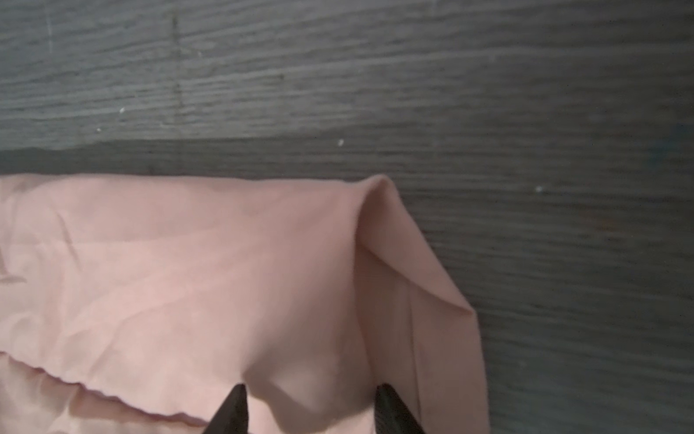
how far the surface at <451, 211> from the shorts located at <140, 261>
[A] 0.17 m
[B] 0.10 m
[B] 0.10 m

i need the depth for the shorts located at <140, 261>
[A] 0.09 m
[B] 0.05 m
[C] 0.16 m
[A] 0.09 m

Please tell me the depth of the surface at <31, 210> as seen from the camera.
[A] 0.10 m
[B] 0.06 m
[A] 0.10 m

Along the viewing direction, how far away is the surface at <522, 289>?
[A] 0.04 m
[B] 0.17 m
[C] 0.08 m
[C] 0.08 m

I want to know how far the surface at <451, 211> is from the camera.
[A] 0.09 m
[B] 0.04 m
[C] 0.33 m
[D] 0.17 m
[A] 0.09 m

Looking at this photo, what's the depth of the surface at <200, 369>?
[A] 0.01 m
[B] 0.10 m
[C] 0.05 m
[D] 0.02 m
[B] 0.10 m

Say how far the surface at <602, 384> is from the surface at <522, 289>. A rough figure will do.
0.03 m

